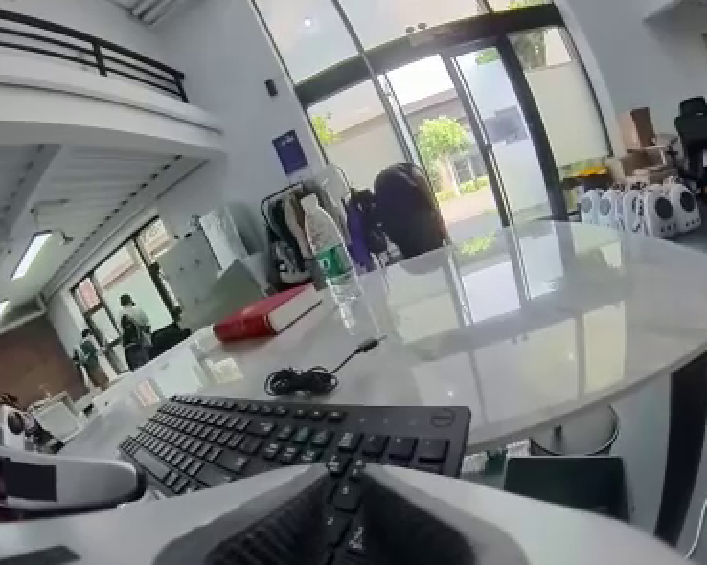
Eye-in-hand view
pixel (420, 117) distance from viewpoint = 10.6 feet
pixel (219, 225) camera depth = 10.5 feet
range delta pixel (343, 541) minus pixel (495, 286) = -1.0 feet
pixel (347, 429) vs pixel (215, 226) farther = pixel (215, 226)
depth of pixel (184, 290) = 11.2 feet
